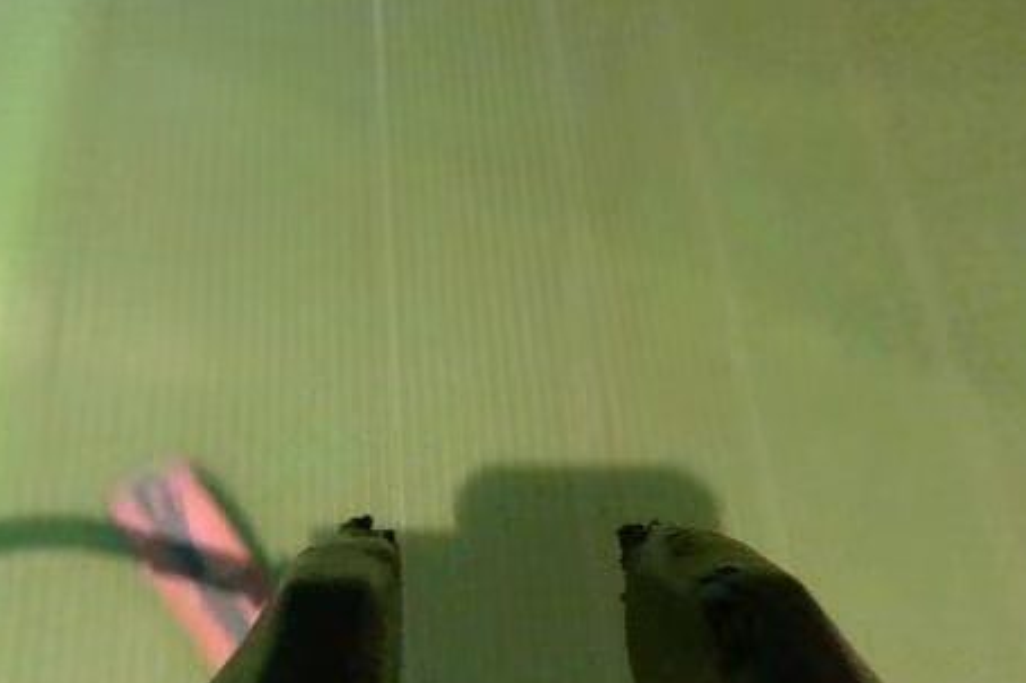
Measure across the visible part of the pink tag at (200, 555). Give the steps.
Physical span ~ 1.7 cm
Opposite edges: (153, 587), (241, 528)
Apparent span = sqrt((241 - 153)**2 + (587 - 528)**2) = 106 px
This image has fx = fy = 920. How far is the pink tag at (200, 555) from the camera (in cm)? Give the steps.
Depth = focal length * physical span / apparent span = 920 * 1.7 / 106 = 14.8 cm
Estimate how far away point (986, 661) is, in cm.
15.5
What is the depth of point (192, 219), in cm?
17.9
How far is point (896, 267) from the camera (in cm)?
19.2
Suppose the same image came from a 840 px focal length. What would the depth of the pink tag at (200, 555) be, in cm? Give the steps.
Depth = focal length * physical span / apparent span = 840 * 1.7 / 106 = 13.5 cm
